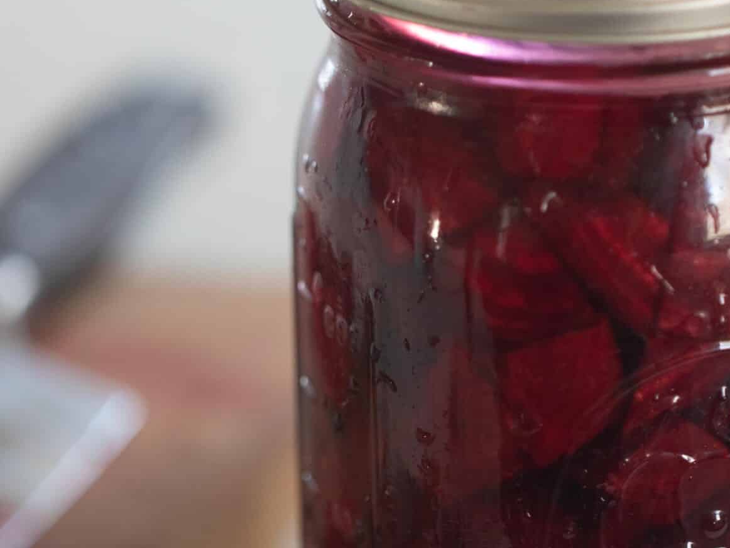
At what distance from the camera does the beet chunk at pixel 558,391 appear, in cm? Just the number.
47.1
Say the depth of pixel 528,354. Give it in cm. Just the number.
46.9
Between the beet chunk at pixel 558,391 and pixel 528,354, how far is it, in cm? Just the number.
0.8
